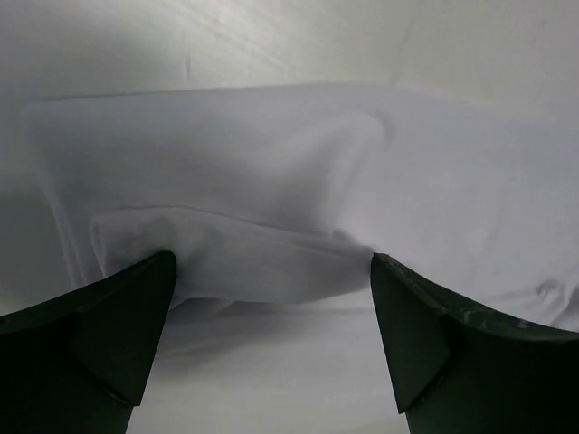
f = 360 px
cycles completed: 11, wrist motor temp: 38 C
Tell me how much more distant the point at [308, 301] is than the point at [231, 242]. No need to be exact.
About 33 mm
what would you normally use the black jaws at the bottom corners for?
They're normally used for gripping and picking things up.
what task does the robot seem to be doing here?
It seems to be handling a pale cloth, maybe folding or straightening it.
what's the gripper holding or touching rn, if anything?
looks like a pale piece of fabric
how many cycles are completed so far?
11 cycles are completed so far.
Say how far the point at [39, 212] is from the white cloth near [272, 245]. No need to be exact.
About 90 mm
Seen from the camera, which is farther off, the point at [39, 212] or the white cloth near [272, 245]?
The white cloth near [272, 245]
